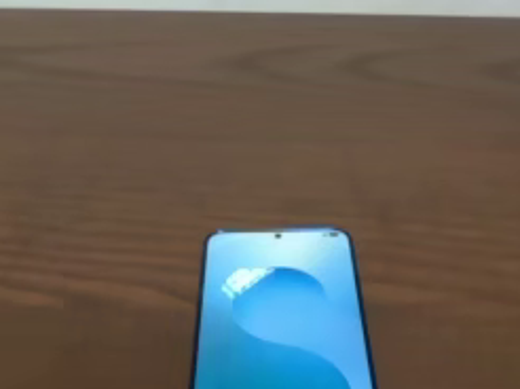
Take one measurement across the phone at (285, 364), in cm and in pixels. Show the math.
True span ≈ 7.3 cm
Edges: (193, 364), (370, 364)
Apparent span = 370 - 193 = 177 px
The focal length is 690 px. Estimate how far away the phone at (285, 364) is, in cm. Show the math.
Distance = focal length · true span / apparent span = 690 · 7.3 / 177 = 28.5 cm
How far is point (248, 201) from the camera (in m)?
0.386
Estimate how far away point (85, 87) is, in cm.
49.3
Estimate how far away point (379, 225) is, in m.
0.370
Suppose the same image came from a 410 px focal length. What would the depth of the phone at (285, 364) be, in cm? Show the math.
Distance = focal length · true span / apparent span = 410 · 7.3 / 177 = 16.9 cm
